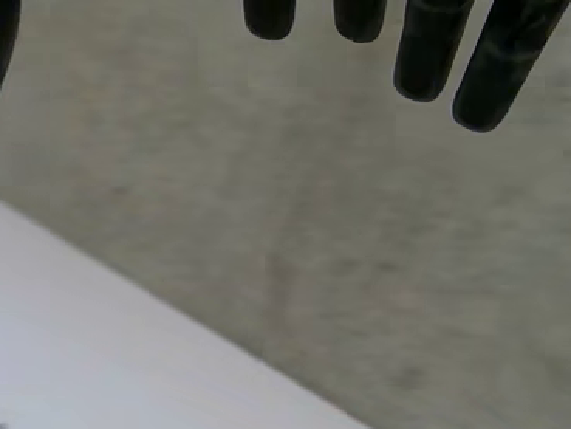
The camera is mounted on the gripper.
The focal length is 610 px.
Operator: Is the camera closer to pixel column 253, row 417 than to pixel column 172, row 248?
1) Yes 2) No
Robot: 1
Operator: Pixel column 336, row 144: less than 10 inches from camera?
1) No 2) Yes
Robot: 1
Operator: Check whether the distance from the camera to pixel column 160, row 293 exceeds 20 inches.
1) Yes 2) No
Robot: 1
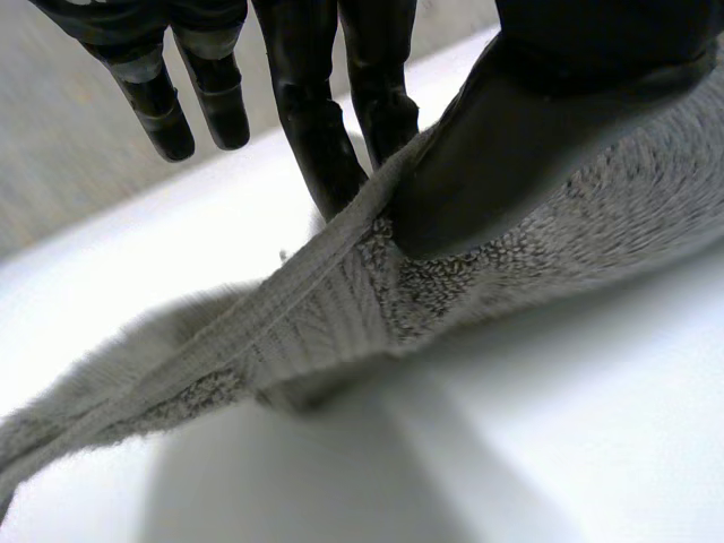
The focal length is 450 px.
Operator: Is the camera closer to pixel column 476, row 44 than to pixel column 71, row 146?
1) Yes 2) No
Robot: 2
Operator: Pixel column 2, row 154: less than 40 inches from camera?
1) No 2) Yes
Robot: 2
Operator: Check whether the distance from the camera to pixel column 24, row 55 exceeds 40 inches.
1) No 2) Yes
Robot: 1
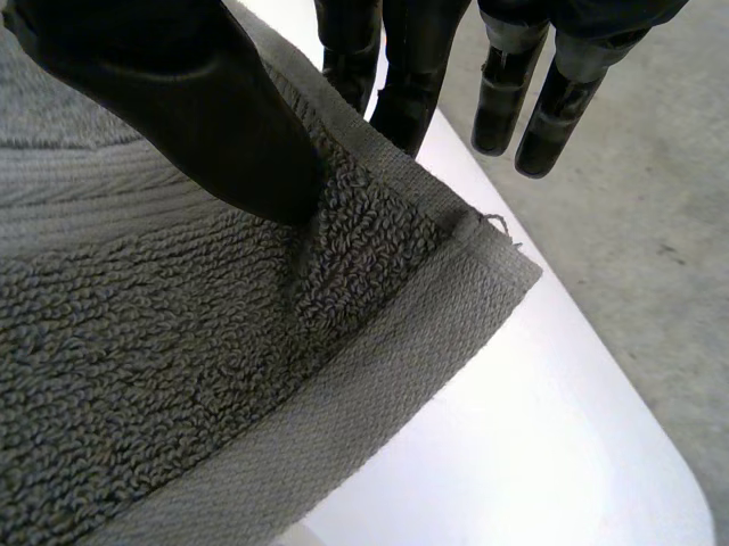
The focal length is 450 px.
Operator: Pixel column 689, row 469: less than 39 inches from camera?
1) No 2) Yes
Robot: 2
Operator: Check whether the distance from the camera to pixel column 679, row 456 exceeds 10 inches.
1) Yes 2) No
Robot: 1
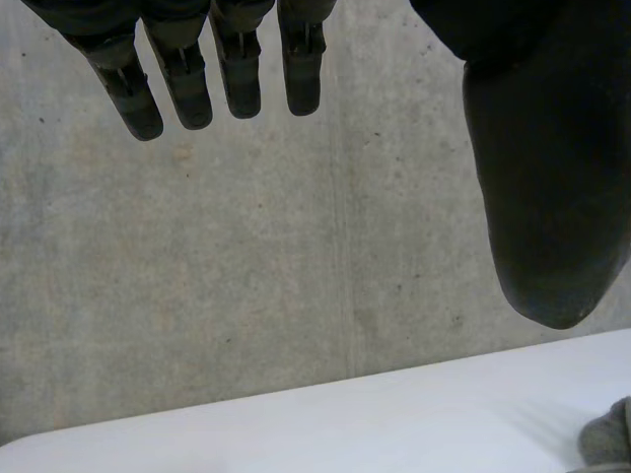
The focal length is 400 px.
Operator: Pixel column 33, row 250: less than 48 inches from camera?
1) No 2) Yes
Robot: 2
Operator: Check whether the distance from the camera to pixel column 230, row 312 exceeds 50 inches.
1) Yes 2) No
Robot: 2
